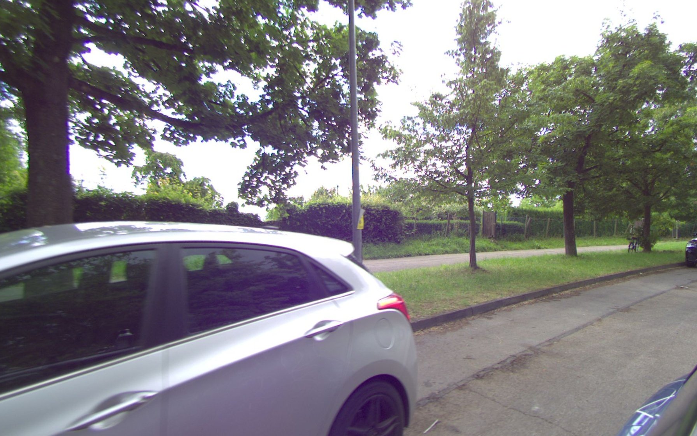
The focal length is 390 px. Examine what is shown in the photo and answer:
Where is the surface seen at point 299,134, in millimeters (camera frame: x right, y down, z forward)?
(-1104, -1805, 8616)

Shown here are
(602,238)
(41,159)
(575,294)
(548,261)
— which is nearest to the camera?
(41,159)

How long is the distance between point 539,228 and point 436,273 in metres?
21.0

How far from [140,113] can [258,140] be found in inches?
75.2

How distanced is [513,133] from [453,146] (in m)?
2.19

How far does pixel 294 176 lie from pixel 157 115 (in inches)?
126

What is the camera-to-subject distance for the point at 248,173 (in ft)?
27.0

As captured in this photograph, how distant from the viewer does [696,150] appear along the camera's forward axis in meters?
14.6

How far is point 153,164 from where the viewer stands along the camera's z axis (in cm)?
2206

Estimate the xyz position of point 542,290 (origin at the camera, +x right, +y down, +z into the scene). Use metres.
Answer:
(3.98, 1.44, 8.08)

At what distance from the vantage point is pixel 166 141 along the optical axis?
610cm

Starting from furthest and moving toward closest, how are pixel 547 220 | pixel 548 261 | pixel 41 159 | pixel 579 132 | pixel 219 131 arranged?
pixel 547 220 > pixel 548 261 > pixel 579 132 > pixel 219 131 > pixel 41 159

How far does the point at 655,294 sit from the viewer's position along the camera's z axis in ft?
27.7

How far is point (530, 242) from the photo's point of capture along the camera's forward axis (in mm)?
25283

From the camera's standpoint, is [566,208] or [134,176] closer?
[566,208]

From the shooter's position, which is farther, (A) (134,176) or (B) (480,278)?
(A) (134,176)

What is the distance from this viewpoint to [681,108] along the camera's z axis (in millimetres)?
17293

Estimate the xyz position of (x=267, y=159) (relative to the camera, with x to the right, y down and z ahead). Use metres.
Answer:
(-1.67, -1.17, 7.94)

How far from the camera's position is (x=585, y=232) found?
3117 cm

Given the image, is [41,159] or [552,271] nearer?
[41,159]

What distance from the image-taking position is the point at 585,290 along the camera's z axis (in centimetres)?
873

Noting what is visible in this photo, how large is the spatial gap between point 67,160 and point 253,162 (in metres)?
3.79

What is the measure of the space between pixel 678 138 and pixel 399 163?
42.5ft
